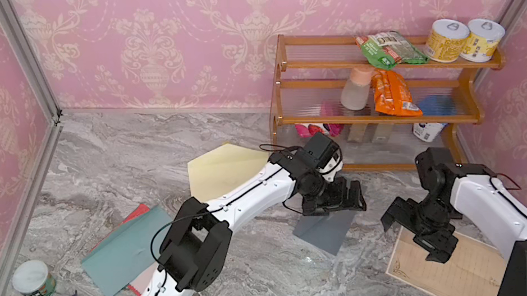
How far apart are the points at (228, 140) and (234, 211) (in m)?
0.519
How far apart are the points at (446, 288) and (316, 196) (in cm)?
34.8
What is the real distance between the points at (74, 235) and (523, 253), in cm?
86.6
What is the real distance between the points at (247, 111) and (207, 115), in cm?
12.6
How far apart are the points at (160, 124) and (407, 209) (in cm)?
69.7
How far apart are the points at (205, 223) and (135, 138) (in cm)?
57.0
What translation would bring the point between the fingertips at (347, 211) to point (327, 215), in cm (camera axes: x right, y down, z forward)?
-4.0, 1.4, 2.2
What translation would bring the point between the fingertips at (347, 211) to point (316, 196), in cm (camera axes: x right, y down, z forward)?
-8.9, -4.4, -9.6
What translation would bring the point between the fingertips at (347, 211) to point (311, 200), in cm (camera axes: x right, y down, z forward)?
-10.0, -3.5, -9.0
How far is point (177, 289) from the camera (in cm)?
64.7
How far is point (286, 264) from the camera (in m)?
0.929
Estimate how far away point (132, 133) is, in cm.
117.4
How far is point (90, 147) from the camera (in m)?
1.147
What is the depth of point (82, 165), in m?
1.110
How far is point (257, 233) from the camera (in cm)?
97.8
